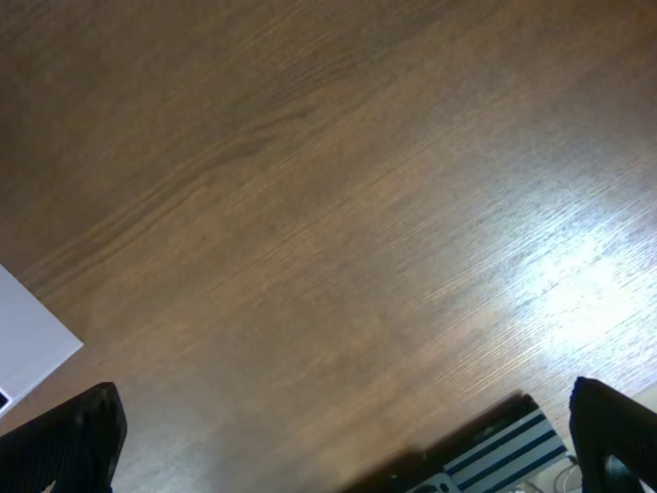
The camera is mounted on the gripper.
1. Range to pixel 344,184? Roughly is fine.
It's about 36 centimeters away.
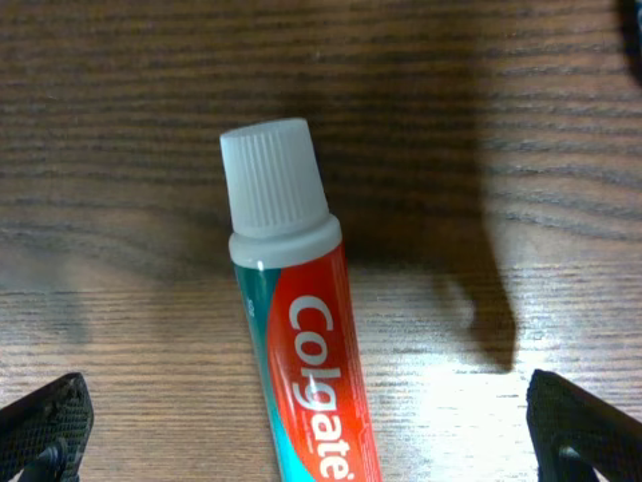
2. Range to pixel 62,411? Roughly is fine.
It's about 8 centimeters away.
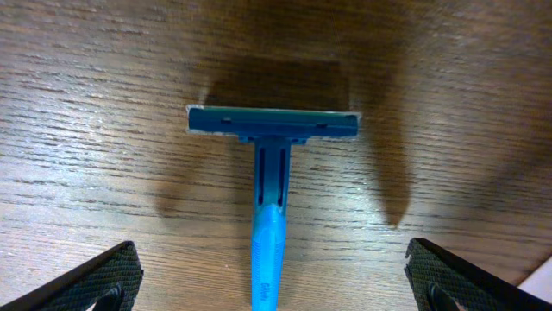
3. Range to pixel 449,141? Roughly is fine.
It's about 8 centimeters away.
